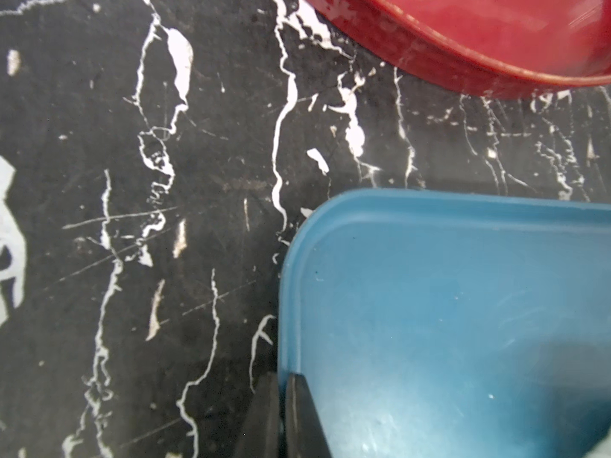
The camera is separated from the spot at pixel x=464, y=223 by 4.9 in.
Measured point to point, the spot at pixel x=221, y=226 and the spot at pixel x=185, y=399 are 2.2 in apart.
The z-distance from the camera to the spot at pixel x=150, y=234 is 3.7 in.
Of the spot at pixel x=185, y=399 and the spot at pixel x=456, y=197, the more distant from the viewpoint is the spot at pixel x=456, y=197.
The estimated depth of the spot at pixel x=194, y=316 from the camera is 3.8 in.
